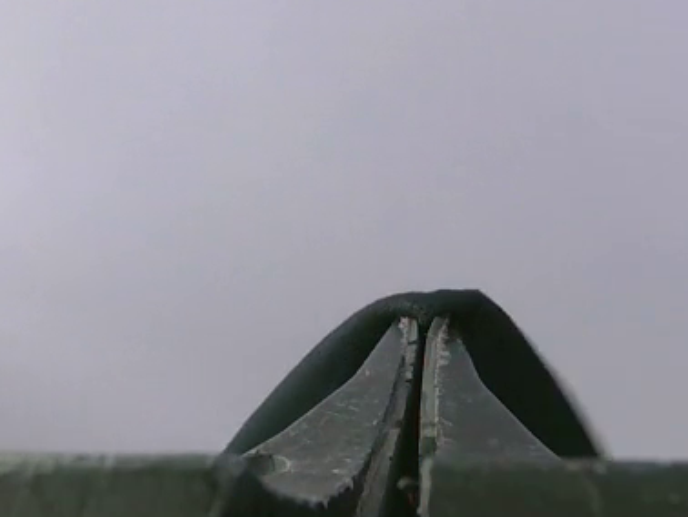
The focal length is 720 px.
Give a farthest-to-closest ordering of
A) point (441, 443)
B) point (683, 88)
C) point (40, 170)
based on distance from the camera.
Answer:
point (40, 170) → point (683, 88) → point (441, 443)

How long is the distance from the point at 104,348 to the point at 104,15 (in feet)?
1.273

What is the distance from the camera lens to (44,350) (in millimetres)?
907

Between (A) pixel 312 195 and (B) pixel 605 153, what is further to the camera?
(A) pixel 312 195

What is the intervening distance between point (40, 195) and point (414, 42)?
1.411ft

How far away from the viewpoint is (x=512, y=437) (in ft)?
0.273

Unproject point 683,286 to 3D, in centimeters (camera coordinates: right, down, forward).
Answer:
(35.1, 3.0, 69.9)

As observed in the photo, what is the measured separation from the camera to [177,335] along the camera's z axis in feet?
2.812

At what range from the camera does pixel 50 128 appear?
0.761 metres

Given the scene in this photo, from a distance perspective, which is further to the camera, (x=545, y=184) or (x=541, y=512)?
(x=545, y=184)

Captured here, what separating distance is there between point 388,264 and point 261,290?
14.7cm

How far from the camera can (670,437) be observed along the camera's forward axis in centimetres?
79.2

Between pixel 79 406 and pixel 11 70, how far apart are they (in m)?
0.419

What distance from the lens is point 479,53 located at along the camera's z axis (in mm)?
634

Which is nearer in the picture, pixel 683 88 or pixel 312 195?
pixel 683 88

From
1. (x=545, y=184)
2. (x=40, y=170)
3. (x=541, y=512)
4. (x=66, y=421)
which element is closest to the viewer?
(x=541, y=512)

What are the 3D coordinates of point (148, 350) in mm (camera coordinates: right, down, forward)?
(-224, 107, 876)

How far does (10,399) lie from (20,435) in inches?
2.36

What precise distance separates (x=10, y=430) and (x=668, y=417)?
32.35 inches

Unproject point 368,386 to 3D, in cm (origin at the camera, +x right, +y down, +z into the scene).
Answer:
(0.4, 1.9, 10.5)

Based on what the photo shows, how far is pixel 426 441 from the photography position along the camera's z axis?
0.280 feet

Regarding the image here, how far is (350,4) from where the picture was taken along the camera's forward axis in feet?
2.098

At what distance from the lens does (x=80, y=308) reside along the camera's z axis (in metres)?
0.866
